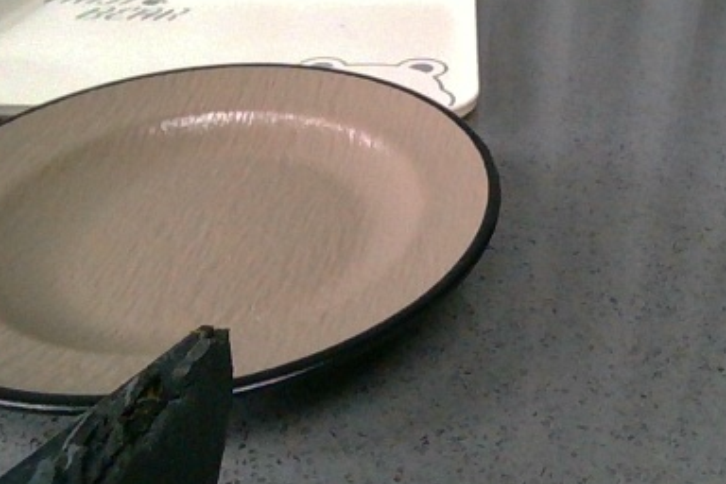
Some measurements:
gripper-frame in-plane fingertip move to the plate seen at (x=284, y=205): 9 centimetres left, then 11 centimetres down
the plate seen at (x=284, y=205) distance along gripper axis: 21 centimetres
